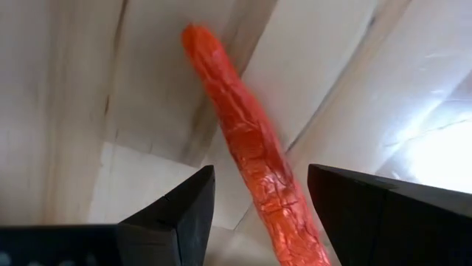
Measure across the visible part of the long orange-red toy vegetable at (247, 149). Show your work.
Real size: about 1.9 cm
Endpoints: (232, 157), (276, 137)
Size in the image = sqrt((276 - 232)^2 + (157 - 137)^2) = 48 px
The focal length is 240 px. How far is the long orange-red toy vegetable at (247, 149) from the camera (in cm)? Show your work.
Depth = focal length * real size / size in the image = 240 * 1.9 / 48 = 9.5 cm
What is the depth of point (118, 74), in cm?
8.9
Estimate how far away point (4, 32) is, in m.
0.079
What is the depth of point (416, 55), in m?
0.094
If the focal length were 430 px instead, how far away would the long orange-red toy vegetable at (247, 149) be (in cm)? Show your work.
Depth = focal length * real size / size in the image = 430 * 1.9 / 48 = 17.0 cm
